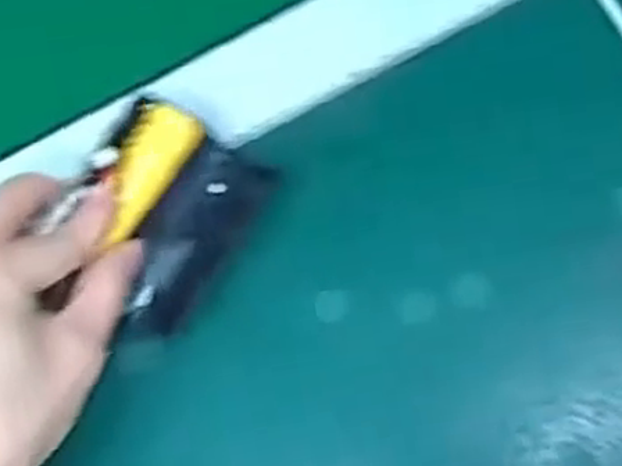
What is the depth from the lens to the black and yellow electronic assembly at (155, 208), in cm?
39.5
